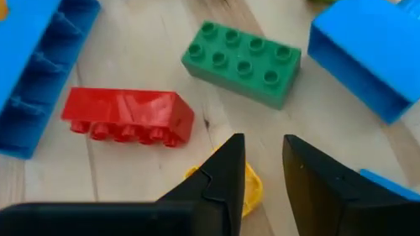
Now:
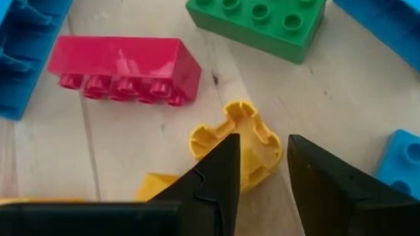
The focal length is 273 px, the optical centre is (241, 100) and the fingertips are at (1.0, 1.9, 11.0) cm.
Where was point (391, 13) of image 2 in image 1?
[354, 68]
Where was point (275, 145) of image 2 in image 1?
[256, 184]
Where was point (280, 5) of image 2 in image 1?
[261, 62]
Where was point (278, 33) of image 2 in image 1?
[259, 86]
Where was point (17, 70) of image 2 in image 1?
[29, 114]
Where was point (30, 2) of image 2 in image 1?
[45, 55]
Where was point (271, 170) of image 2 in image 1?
[254, 206]
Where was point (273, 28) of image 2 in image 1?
[255, 82]
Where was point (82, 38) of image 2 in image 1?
[90, 90]
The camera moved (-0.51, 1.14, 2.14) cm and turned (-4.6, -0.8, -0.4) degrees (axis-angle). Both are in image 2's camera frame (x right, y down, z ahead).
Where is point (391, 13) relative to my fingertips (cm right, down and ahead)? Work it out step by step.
Match in image 1: (354, 68)
Lens distortion: small
Without the rotation = (354, 68) rotated by (4.6, 0.8, 0.4) degrees = (360, 46)
Shift in y = 46 − 13 = 33 px
Pixels from centre = 46 − 100 = -54 px
Depth = (focal length × move down − pixels from centre × move ahead) / shift = (273 × 1.14 − (-54) × 2.14) / 33 = (311.22 − (-115.56)) / 33 = 426.78 / 33 = 12.9 cm
Right of the camera = (x − centre x) × depth / focal length = (391 − 241) × 12.9 / 273 = 7.1 cm
Down from the camera = (y − centre y) × depth / focal length = (13 − 100) × 12.9 / 273 = -4.1 cm
Offset = (right, down, depth) − fingertips = (7.1, -4.1, 12.9) − (1.0, 1.9, 11.0) = (6.1, -6.0, 1.9) cm
Between the fingers? no
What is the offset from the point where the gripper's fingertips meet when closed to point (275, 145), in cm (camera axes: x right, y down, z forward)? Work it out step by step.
Match in image 1: (256, 184)
Lens distortion: small
Without the rotation = (256, 184) rotated by (4.6, 0.8, 0.4) degrees = (259, 161)
Shift in x = 259 − 275 = -16 px
Pixels from centre = 259 − 241 = 18 px
Depth = (focal length × move right − pixels from centre × move ahead) / shift = (273 × (-0.51) − 18 × 2.14) / (-16) = (-139.23 − 38.52) / (-16) = -177.75 / (-16) = 11.1 cm
Right of the camera = (x − centre x) × depth / focal length = (275 − 241) × 11.1 / 273 = 1.4 cm
Down from the camera = (y − centre y) × depth / focal length = (145 − 100) × 11.1 / 273 = 1.8 cm
Offset = (right, down, depth) − fingertips = (1.4, 1.8, 11.1) − (1.0, 1.9, 11.0) = (0.4, -0.1, 0.1) cm
Between the fingers? yes
